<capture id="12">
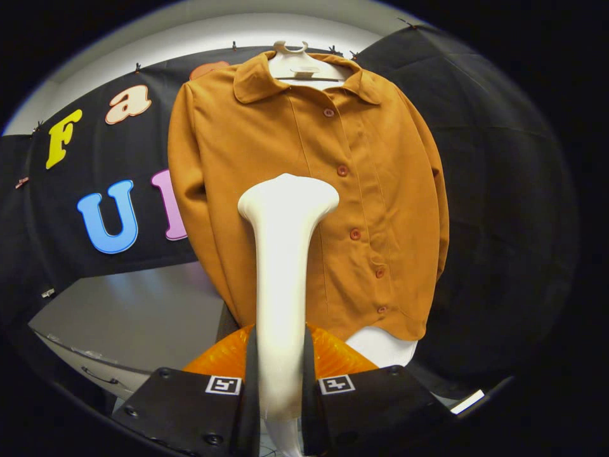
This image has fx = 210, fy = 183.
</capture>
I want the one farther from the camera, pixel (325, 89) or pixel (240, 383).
pixel (325, 89)
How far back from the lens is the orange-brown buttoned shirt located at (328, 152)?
266 mm
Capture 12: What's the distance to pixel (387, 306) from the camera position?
324 mm
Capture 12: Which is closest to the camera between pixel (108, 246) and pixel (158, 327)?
pixel (158, 327)
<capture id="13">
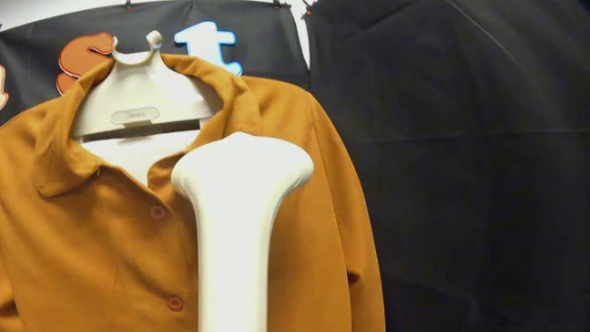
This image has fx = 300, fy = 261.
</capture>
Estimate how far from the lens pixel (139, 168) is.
248 mm
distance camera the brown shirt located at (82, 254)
217 mm
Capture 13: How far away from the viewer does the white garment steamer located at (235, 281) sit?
113 mm
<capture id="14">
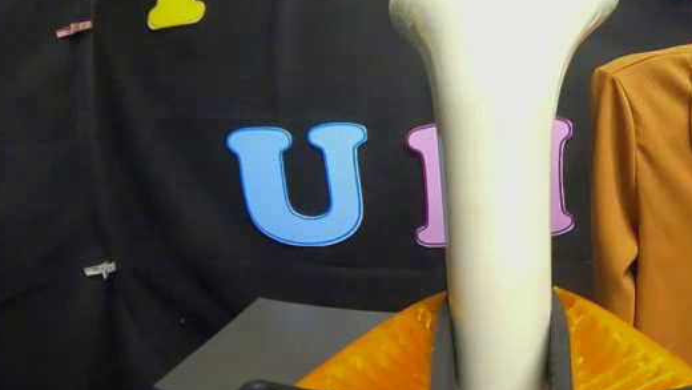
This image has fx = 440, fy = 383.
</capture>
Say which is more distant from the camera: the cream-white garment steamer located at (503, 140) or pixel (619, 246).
pixel (619, 246)
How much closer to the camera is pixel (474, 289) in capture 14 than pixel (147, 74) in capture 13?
178 mm
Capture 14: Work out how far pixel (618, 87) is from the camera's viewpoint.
357 mm
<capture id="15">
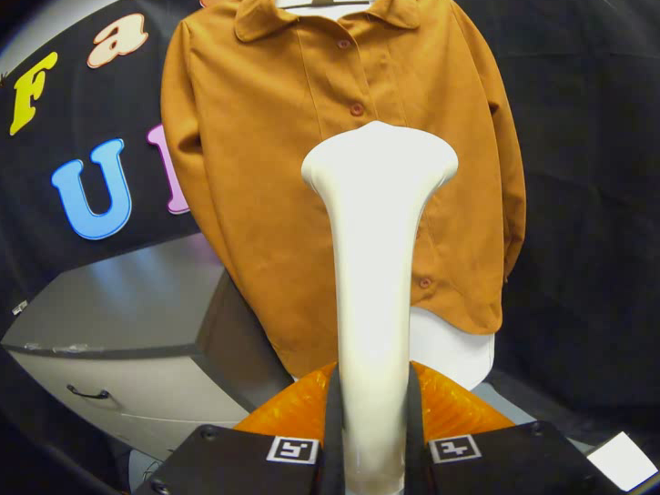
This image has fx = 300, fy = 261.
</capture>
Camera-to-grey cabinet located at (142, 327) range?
261 mm
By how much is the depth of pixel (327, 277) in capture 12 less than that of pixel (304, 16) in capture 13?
921 mm
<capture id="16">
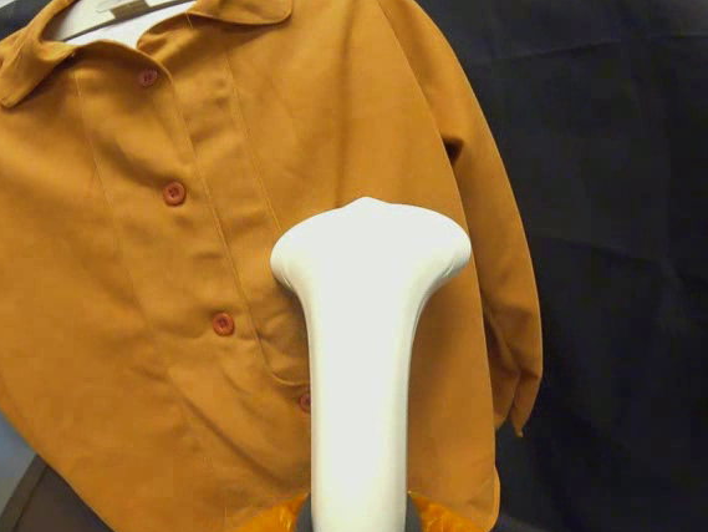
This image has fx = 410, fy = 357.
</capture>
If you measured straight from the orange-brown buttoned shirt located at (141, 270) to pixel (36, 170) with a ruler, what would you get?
124 mm
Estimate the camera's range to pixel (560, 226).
661 mm
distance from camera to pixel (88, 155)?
228 mm
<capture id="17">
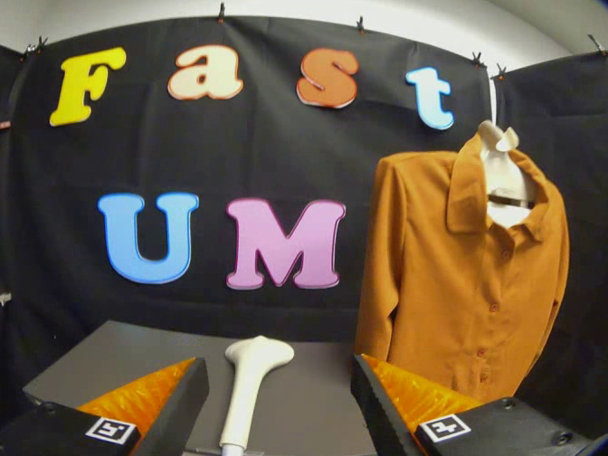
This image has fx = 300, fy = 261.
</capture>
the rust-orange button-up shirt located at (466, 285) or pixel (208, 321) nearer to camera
the rust-orange button-up shirt located at (466, 285)
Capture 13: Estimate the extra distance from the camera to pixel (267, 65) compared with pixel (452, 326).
521 mm
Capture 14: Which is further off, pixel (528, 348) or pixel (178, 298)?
pixel (178, 298)
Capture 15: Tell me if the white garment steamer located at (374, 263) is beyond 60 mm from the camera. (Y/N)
Y
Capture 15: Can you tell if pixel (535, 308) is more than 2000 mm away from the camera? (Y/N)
N
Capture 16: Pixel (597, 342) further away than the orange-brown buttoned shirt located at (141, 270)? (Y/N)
Y
